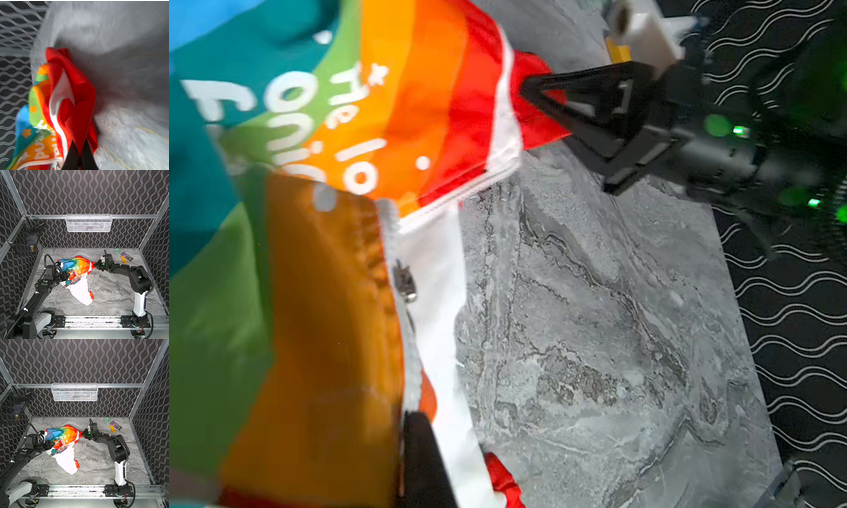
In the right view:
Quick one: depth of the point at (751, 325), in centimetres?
Roughly 80.8 centimetres from the viewpoint.
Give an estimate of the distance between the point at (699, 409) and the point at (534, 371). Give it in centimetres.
About 30.3 centimetres, straight-line.
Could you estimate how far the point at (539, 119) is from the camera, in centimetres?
It's roughly 32.4 centimetres from the lens.
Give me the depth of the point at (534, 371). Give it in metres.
0.378 metres.
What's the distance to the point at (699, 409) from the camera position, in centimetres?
That's 59.8 centimetres.
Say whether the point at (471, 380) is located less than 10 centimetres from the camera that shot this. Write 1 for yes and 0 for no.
0
